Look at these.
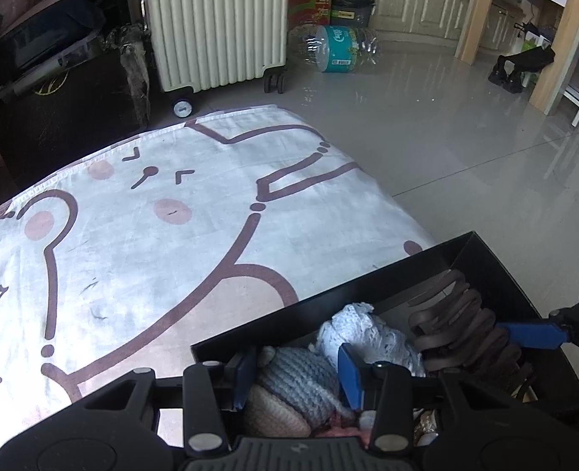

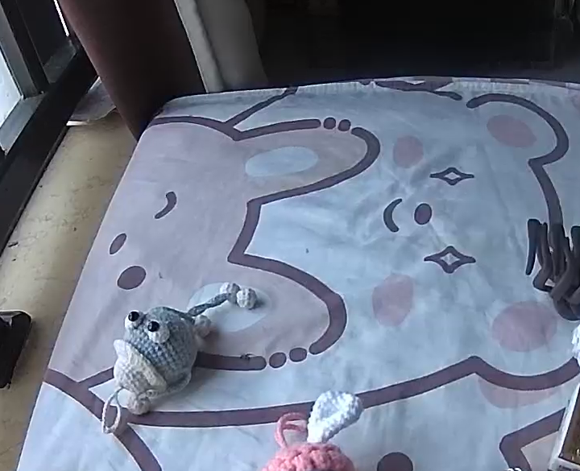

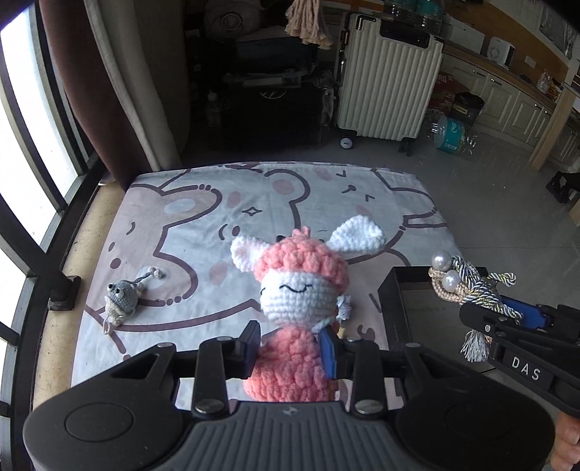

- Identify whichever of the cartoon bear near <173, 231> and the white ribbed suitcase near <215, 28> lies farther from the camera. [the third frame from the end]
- The white ribbed suitcase
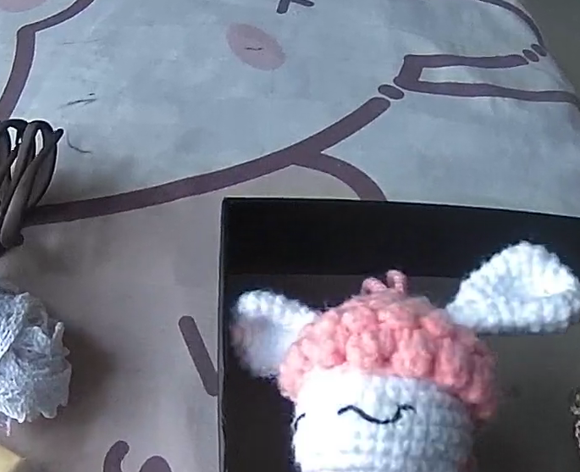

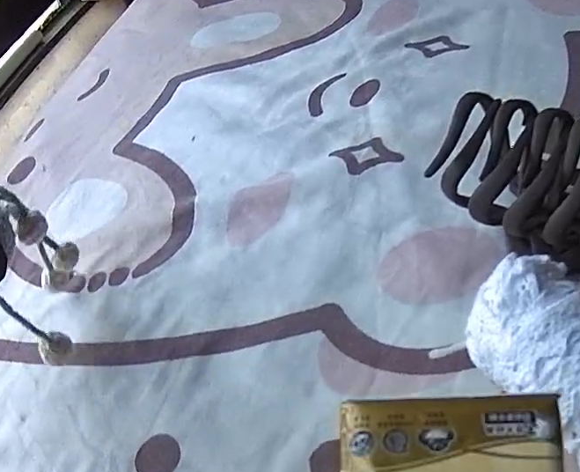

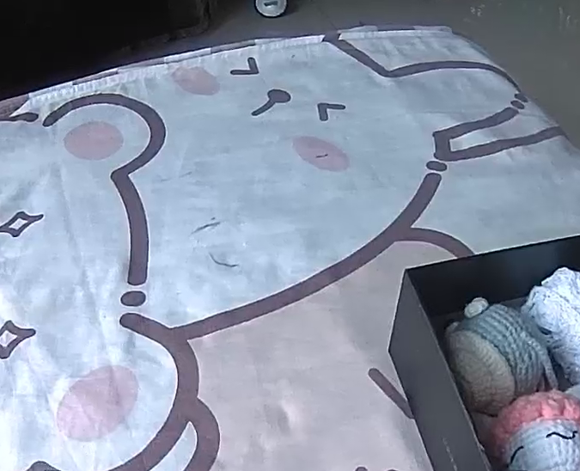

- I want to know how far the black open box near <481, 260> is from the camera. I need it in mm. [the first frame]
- Roughly 194 mm
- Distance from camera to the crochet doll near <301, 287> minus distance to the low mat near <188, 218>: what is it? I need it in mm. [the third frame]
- Roughly -368 mm
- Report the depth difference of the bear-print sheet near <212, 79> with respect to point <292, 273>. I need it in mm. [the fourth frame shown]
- Roughly 105 mm
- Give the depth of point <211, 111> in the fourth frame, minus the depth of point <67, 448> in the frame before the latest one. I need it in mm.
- 61 mm
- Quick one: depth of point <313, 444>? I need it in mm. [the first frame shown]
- Roughly 55 mm
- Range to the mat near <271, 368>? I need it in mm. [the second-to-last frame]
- Roughly 258 mm
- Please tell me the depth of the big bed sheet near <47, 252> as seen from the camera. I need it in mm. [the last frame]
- Roughly 407 mm
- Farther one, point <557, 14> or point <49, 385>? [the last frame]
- Point <557, 14>
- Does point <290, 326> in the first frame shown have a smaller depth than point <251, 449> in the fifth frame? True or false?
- True
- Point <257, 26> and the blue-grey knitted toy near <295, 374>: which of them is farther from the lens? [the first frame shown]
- Point <257, 26>
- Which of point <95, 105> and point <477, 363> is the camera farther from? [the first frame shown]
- Point <95, 105>
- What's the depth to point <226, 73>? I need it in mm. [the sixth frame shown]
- Roughly 532 mm
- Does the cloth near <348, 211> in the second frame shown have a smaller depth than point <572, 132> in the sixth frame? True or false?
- True
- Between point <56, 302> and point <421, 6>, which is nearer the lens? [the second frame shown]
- Point <56, 302>
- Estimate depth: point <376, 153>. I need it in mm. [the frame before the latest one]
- Roughly 319 mm
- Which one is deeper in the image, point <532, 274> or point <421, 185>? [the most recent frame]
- Point <421, 185>
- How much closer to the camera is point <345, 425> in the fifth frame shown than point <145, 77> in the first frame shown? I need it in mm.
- 509 mm
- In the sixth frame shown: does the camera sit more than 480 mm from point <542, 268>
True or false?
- False
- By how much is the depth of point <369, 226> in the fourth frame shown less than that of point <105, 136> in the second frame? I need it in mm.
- 536 mm
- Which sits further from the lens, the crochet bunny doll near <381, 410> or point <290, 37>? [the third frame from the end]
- Point <290, 37>
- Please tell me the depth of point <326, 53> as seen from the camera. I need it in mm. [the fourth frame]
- Roughly 367 mm
